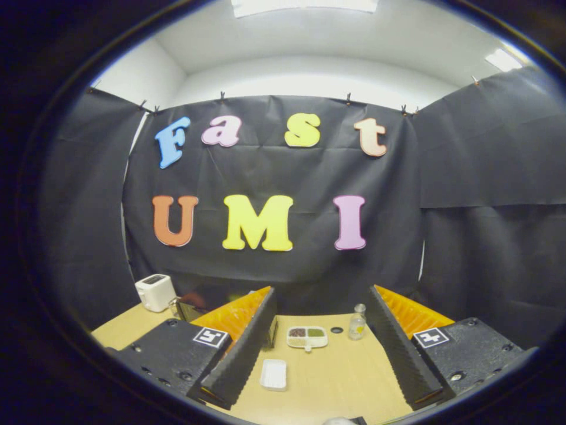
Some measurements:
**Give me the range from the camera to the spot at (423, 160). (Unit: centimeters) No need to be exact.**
The spot at (423, 160) sits about 81 cm away.

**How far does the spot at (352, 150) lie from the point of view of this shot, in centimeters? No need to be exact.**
Estimated at 93 cm.

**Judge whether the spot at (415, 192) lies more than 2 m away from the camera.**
no

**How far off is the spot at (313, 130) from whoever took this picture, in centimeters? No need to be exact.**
Approximately 95 cm.

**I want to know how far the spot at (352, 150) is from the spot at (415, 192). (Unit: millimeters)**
roughly 448 mm

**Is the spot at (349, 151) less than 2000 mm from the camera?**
yes

